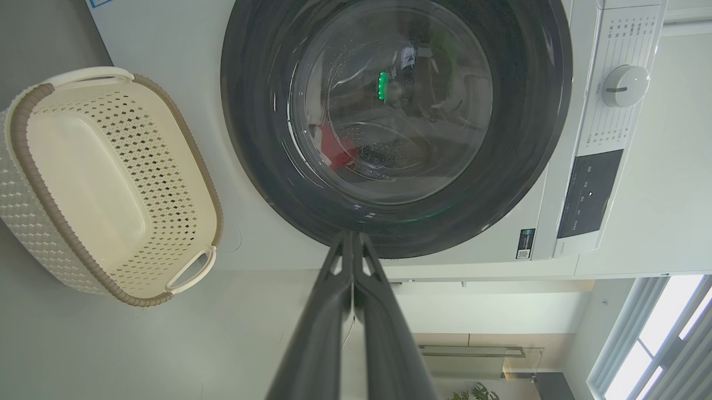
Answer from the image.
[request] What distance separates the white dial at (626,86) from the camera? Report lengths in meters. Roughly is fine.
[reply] 0.35 m
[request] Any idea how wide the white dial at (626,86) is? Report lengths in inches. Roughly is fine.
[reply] 2 in
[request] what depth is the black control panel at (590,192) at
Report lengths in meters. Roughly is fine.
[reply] 0.44 m
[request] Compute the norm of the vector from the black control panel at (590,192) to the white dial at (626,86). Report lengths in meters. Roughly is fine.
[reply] 0.16 m
